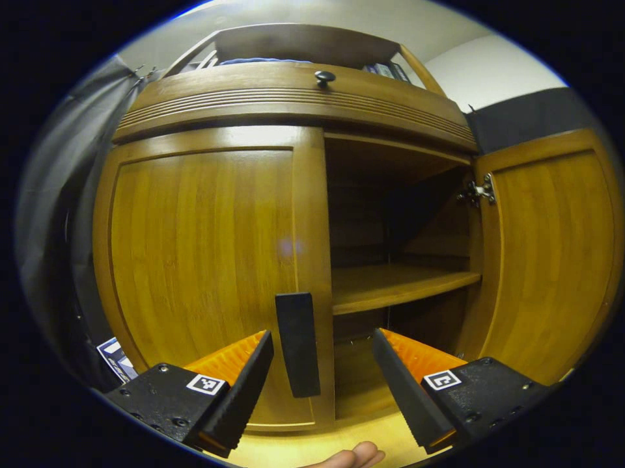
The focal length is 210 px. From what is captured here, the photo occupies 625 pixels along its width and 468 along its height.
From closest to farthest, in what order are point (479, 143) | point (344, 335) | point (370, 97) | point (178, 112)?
point (178, 112) < point (370, 97) < point (479, 143) < point (344, 335)

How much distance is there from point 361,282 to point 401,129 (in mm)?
263

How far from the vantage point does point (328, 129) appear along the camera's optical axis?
20.3cm

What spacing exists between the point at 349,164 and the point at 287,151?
0.15 metres

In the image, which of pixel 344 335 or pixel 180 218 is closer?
pixel 180 218

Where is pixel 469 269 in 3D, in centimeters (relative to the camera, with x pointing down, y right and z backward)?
(6.8, 26.7, -27.8)

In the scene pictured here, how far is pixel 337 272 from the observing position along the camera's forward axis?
451mm

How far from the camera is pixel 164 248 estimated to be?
160 millimetres

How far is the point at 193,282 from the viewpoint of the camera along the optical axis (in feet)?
0.54

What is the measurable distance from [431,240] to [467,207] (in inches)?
5.15

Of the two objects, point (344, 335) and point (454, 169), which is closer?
point (454, 169)

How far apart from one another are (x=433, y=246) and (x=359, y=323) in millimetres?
375

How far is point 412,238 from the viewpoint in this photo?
461 millimetres

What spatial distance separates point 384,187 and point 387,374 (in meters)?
0.51

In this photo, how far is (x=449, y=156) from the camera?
242 millimetres

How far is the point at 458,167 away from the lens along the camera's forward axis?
28.6cm

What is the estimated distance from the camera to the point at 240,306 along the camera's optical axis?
17.4cm

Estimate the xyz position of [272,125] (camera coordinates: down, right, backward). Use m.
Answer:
(-0.130, -0.043, -0.188)

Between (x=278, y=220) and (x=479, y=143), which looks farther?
(x=479, y=143)

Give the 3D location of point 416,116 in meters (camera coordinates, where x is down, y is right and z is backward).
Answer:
(-0.184, 0.140, -0.216)

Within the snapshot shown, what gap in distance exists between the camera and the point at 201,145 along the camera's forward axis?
0.17 meters

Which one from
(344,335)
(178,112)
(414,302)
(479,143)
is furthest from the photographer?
(344,335)

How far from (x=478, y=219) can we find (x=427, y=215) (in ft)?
0.48
